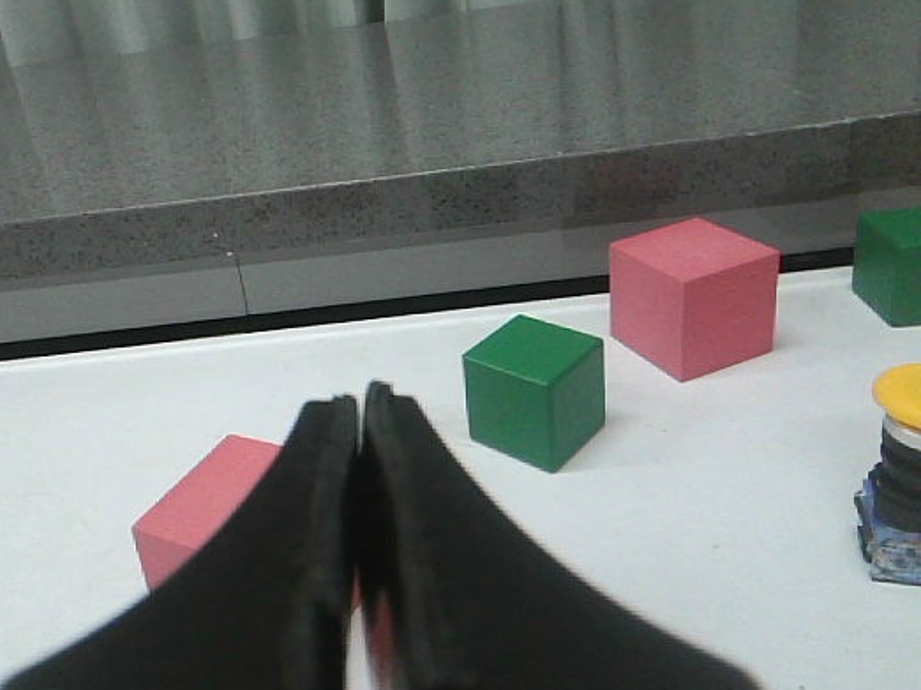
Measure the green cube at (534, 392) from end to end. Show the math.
Actual size: about 7.2 cm
Endpoints: (464, 371), (603, 413)
Apparent size = sqrt((603 - 464)^2 + (413 - 371)^2) = 145 px
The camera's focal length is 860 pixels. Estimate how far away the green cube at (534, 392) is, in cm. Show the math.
Distance from the camera = focal length * actual size / apparent size = 860 * 7.2 / 145 = 42.7 cm
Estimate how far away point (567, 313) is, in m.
0.540
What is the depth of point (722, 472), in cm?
39.0
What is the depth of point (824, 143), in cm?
51.2
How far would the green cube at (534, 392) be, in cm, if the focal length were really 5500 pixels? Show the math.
Distance from the camera = focal length * actual size / apparent size = 5500 * 7.2 / 145 = 273.1 cm
